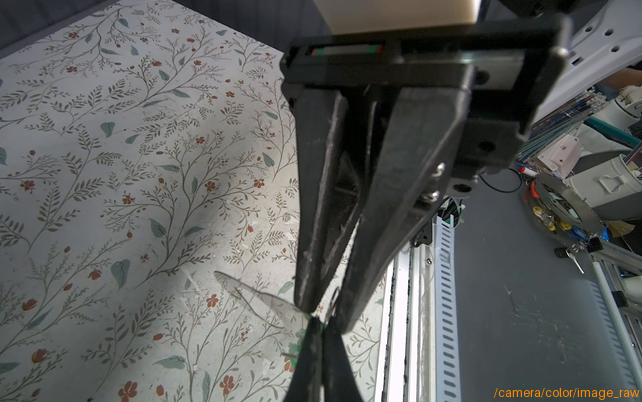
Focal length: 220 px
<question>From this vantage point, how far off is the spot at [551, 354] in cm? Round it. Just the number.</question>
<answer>38</answer>
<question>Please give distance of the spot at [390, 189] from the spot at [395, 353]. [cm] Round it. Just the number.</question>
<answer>33</answer>
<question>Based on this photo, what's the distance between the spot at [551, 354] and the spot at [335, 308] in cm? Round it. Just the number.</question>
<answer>53</answer>
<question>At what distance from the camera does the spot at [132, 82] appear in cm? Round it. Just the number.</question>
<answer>41</answer>
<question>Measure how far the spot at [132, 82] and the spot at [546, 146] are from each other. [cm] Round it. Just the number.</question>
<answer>97</answer>
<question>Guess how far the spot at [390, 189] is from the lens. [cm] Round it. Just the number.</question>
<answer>8</answer>
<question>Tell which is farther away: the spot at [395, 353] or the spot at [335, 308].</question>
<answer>spot at [395, 353]</answer>
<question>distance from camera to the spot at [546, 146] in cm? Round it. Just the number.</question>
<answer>60</answer>
